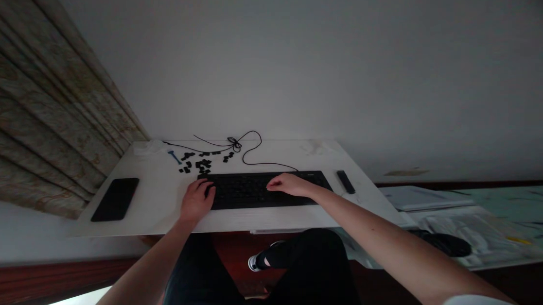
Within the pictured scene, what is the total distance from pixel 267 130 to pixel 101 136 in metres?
0.565

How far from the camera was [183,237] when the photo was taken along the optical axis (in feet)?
0.940

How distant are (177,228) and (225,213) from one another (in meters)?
0.120

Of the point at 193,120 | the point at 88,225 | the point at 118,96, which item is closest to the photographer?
the point at 88,225

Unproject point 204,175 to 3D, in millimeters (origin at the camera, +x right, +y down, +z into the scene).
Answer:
(-222, 100, 468)

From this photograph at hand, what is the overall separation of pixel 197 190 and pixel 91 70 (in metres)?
0.469

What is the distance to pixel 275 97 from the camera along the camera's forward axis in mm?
658

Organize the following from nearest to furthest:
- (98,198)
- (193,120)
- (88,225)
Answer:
1. (88,225)
2. (98,198)
3. (193,120)

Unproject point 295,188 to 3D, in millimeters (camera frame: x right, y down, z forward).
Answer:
(56, 116, 387)

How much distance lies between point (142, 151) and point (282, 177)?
0.515m

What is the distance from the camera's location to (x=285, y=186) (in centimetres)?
40.6

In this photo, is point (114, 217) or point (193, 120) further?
point (193, 120)

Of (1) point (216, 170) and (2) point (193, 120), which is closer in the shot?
(1) point (216, 170)

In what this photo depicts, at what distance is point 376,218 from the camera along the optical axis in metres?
0.314

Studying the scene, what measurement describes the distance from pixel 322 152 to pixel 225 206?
0.460 m

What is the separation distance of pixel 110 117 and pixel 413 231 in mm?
1062

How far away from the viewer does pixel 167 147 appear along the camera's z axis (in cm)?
52.4

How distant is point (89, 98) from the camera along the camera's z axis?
29.7 cm

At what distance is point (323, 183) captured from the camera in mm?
529

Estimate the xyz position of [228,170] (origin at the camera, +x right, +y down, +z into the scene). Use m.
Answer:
(-0.149, 0.081, 0.506)

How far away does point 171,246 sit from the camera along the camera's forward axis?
0.863 ft

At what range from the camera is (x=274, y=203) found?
0.434 meters
